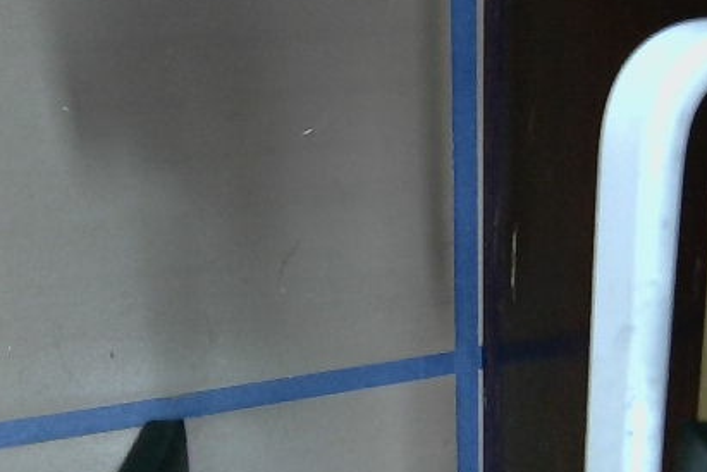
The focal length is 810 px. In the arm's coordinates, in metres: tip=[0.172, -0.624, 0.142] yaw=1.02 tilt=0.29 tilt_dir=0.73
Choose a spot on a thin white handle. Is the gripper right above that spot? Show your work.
Thin white handle: pixel (659, 86)
Going straight down, the gripper lands at: (291, 182)
Offset right in the image: about 0.036 m
Offset up in the image: about 0.058 m
Image right, in the arm's axes = (cos(yaw), sin(yaw)) = (cos(1.02), sin(1.02)) = (0.523, 0.852)
Image up, in the arm's axes = (-sin(yaw), cos(yaw)) = (-0.852, 0.523)
Move = offset right * image right + offset up * image up = 0.036 * (0.523, 0.852) + 0.058 * (-0.852, 0.523) = (-0.031, 0.061) m
Target = tip + move = (0.172, -0.624) + (-0.031, 0.061) = (0.141, -0.563) m
Distance to move = sqrt((-0.031)^2 + 0.061^2) = 0.068 m
Lined up (within 0.02 m)? 0.068 >= 0.02, so no
